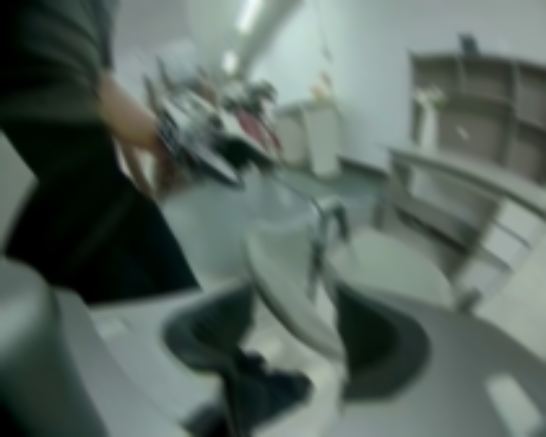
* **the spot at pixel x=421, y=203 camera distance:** 82 cm
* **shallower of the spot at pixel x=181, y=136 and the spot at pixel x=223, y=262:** the spot at pixel x=181, y=136
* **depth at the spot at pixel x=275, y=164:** 226 cm
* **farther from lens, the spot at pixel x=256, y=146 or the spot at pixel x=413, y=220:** the spot at pixel x=413, y=220
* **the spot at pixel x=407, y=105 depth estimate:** 73 cm
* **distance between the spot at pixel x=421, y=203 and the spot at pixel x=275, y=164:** 190 cm
